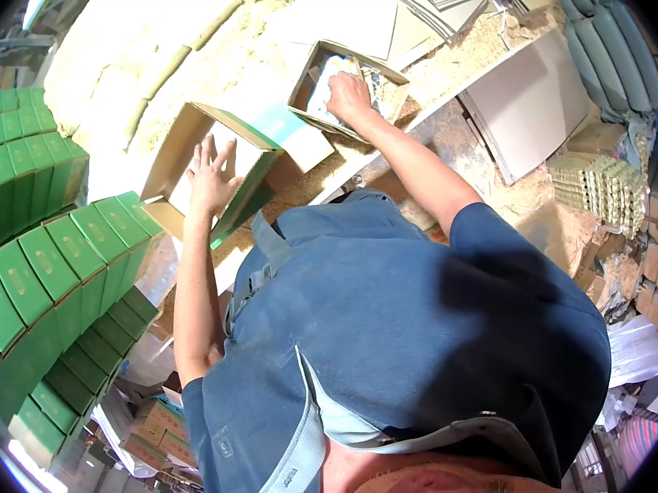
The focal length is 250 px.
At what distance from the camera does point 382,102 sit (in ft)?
1.669

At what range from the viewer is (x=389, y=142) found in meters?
0.392

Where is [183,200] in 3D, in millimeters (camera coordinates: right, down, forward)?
(-313, -99, 475)

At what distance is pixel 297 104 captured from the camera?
1.650 feet

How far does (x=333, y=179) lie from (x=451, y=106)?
0.969m

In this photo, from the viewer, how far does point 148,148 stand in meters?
0.542

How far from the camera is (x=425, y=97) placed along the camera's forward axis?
0.539 metres

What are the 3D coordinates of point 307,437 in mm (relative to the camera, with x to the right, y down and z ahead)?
(-12, 114, 119)

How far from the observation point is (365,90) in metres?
0.427

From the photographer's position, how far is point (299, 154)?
22.31 inches

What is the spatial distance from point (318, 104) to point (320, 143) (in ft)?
0.312

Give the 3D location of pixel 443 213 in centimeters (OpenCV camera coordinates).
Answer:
(17.3, -4.9, 35.1)

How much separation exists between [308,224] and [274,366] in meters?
0.180

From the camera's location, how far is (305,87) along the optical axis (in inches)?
19.05

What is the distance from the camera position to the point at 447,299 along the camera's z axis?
0.503 ft
